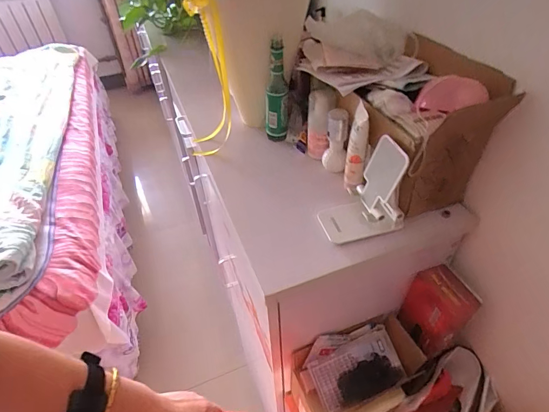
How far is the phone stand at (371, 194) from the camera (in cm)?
46.9
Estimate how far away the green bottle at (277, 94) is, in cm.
63.2
